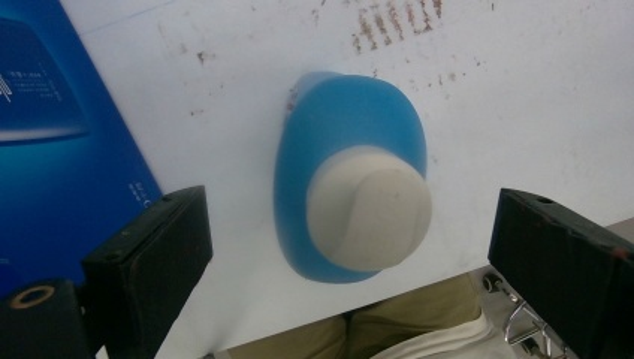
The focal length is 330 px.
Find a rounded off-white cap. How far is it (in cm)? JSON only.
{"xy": [368, 199], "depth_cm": 7.4}
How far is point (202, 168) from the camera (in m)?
0.270
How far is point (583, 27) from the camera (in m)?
0.267
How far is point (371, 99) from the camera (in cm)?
10.0
